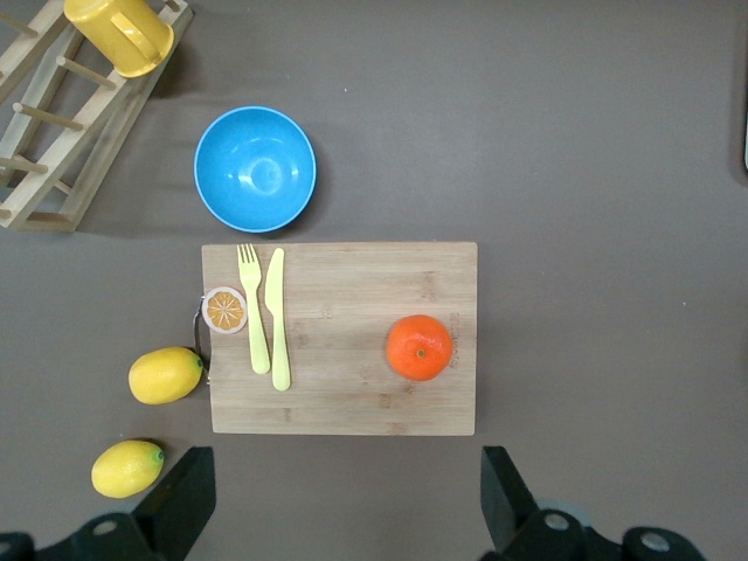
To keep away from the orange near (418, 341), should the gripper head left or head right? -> left
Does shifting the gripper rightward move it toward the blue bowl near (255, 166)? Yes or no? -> no
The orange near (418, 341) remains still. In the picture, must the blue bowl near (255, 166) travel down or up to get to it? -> down
